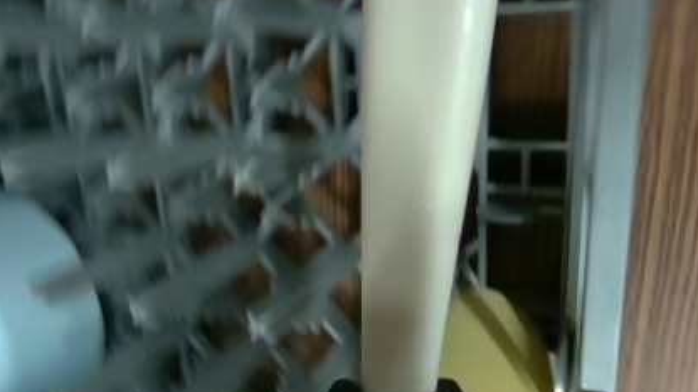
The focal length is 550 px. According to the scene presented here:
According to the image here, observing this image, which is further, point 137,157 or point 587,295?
point 137,157

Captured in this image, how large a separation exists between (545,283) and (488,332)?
54 millimetres

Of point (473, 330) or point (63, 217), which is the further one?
point (63, 217)

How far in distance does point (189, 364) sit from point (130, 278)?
0.198 ft

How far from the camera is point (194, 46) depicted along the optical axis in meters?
0.27

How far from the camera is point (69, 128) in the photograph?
304 mm

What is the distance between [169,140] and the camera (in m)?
0.28

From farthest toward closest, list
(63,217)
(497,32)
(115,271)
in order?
1. (63,217)
2. (115,271)
3. (497,32)

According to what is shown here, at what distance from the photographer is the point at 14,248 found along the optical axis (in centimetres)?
26.1

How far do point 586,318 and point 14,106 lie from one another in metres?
0.30

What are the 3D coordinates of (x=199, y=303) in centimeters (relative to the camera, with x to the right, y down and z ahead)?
(-8.1, 5.9, 30.6)

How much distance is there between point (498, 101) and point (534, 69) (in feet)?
0.06

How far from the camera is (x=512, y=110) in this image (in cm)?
21.5

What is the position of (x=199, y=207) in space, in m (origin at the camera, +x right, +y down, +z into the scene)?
(-0.074, 0.006, 0.279)

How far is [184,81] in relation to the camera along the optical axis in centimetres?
26.7

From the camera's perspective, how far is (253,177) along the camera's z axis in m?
0.27

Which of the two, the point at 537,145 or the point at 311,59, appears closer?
the point at 537,145

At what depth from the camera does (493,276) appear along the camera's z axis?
0.23 metres

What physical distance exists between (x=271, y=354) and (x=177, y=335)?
0.174ft

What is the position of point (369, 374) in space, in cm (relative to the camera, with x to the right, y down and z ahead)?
(0.3, 2.6, 8.0)

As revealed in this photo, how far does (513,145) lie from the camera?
21.6 centimetres

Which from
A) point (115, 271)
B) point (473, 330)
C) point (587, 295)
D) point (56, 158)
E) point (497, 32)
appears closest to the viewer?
point (587, 295)

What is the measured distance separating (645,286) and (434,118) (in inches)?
7.89
